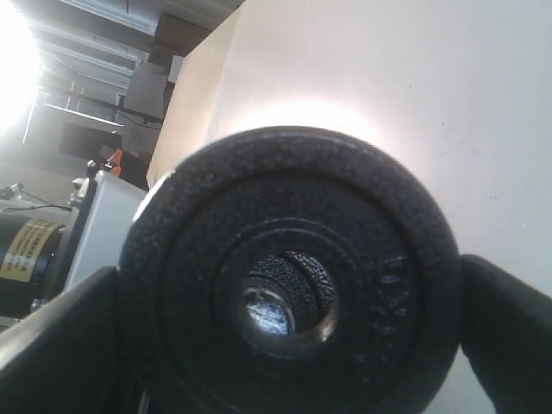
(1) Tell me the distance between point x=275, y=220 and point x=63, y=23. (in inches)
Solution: ~162.9 inches
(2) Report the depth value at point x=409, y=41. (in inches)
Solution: ~14.1 inches
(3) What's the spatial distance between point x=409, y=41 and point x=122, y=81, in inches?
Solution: ~162.5 inches
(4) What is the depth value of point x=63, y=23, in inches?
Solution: ~141.0 inches
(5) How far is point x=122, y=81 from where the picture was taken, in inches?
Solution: ~160.4 inches
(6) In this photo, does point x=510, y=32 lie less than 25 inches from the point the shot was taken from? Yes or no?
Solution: Yes
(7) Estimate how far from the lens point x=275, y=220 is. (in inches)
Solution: ~3.8 inches
